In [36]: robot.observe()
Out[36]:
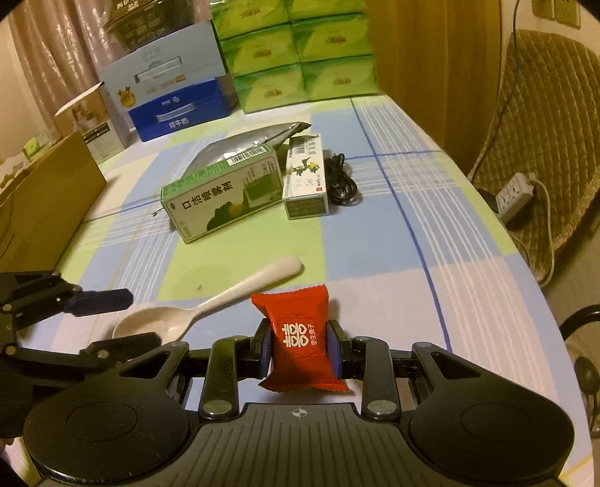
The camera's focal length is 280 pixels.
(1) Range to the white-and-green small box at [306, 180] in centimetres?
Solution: 24.8 cm
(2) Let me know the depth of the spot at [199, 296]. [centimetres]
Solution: 21.4 cm
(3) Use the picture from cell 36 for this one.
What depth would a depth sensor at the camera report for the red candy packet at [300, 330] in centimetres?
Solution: 12.8 cm
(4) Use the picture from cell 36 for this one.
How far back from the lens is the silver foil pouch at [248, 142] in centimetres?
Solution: 27.8 cm
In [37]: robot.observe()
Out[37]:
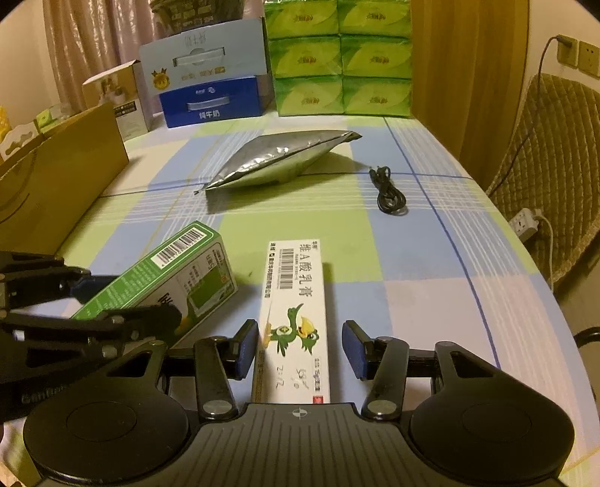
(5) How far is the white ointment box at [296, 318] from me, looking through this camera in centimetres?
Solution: 13.8 cm
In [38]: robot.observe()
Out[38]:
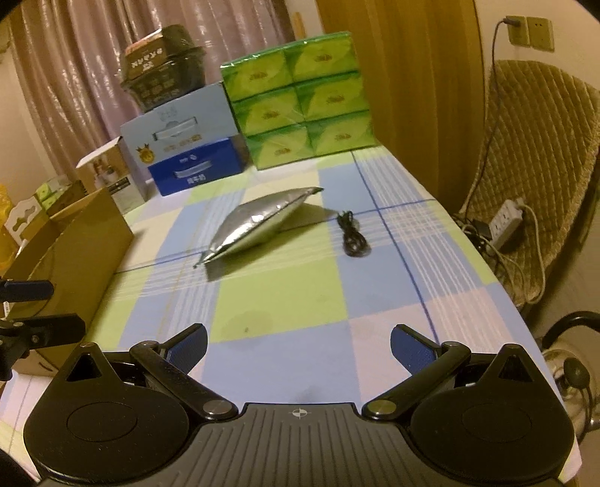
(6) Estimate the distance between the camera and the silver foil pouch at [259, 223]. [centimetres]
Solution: 34.4 cm
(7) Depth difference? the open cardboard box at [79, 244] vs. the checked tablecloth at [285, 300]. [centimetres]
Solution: 4.8 cm
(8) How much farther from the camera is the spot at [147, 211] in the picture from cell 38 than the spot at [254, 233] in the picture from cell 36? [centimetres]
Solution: 33.7 cm
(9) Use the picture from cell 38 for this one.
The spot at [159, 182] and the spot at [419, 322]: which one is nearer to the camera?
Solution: the spot at [419, 322]
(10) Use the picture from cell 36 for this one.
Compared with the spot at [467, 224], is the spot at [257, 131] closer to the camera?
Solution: no
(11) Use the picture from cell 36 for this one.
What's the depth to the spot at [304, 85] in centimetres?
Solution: 43.5 cm
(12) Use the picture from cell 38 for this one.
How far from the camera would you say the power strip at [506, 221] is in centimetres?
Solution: 56.1 cm
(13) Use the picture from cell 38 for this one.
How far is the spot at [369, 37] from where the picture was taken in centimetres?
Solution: 54.5 cm
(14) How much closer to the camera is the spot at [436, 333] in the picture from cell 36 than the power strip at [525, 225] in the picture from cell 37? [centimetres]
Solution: 35.6 cm
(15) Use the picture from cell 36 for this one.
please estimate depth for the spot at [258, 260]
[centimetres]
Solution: 22.9 cm
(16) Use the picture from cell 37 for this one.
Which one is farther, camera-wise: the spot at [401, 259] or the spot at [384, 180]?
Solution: the spot at [384, 180]
